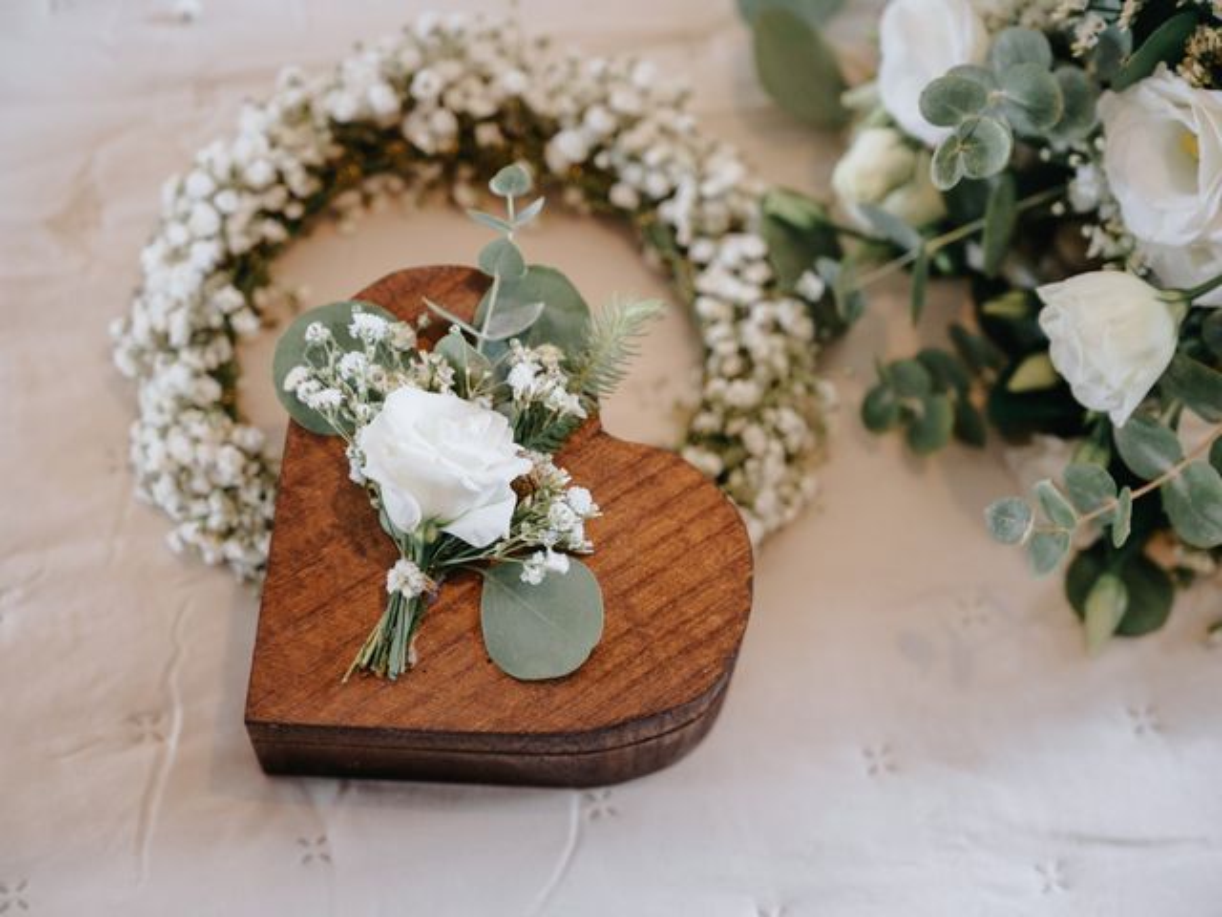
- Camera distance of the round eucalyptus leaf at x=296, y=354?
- ~65.8 cm
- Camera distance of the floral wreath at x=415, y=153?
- ~76.2 cm
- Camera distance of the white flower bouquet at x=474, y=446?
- ~60.4 cm
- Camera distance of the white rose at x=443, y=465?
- ~59.8 cm
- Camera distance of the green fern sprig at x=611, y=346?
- ~64.7 cm
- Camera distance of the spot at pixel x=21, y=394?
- ~72.2 cm
